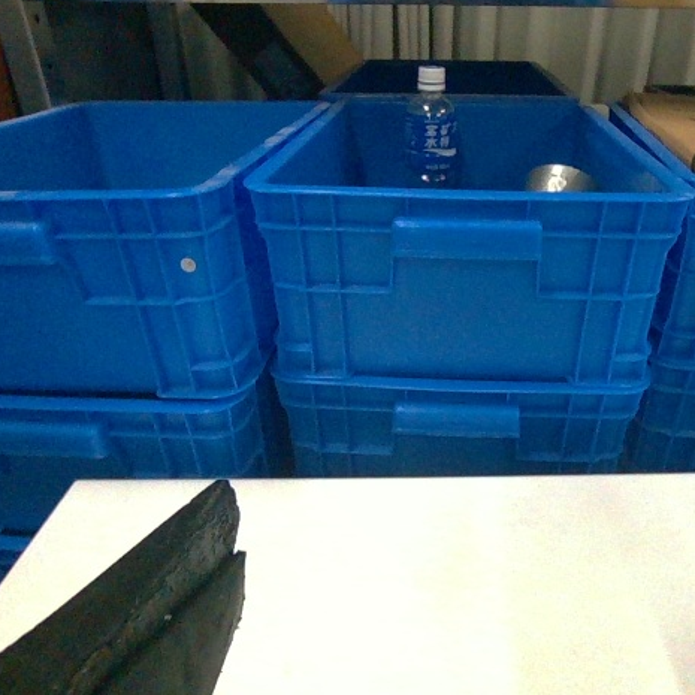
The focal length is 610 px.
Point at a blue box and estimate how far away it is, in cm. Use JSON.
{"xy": [490, 280], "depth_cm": 44.4}
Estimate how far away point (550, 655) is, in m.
0.35
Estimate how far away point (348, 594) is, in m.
0.38
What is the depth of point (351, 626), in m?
0.36
